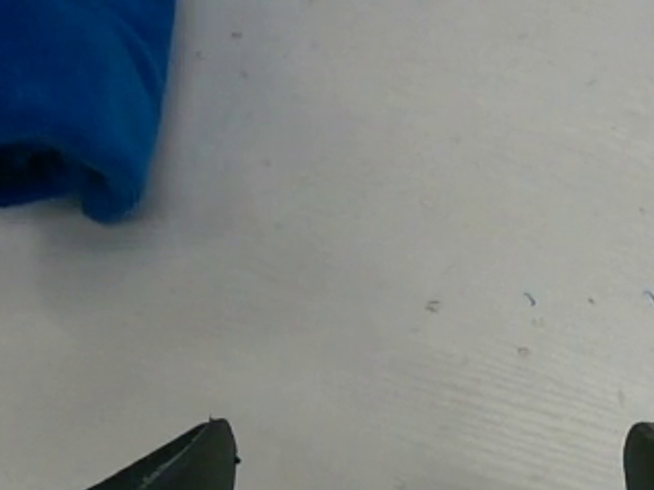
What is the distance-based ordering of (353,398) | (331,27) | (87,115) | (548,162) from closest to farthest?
(87,115)
(353,398)
(548,162)
(331,27)

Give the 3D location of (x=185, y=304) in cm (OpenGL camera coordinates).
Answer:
(-4.5, -2.0, -26.7)

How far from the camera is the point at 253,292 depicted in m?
0.266

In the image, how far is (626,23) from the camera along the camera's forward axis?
0.285m

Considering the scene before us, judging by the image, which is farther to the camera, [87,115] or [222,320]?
[222,320]

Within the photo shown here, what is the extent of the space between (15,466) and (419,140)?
0.166 meters

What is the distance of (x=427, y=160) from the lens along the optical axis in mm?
275

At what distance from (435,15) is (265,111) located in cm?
7.0

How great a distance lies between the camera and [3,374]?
267 mm

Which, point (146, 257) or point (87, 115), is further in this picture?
point (146, 257)

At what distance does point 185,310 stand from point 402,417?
78mm

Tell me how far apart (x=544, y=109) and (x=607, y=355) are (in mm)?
88

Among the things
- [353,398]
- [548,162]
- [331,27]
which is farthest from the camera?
[331,27]

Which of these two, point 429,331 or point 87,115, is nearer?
point 87,115

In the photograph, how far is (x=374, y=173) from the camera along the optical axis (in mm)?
276

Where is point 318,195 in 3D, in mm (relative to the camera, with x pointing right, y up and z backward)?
(-2, 16, -276)

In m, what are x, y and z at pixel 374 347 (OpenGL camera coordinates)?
(0.015, -0.032, -0.253)

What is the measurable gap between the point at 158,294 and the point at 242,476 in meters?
0.066

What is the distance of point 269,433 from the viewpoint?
0.248 meters

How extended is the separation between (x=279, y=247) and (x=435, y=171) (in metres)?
0.058

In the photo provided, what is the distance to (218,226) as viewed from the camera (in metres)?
0.276

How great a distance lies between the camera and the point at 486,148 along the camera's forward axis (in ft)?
0.898

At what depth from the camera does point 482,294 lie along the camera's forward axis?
25.5cm
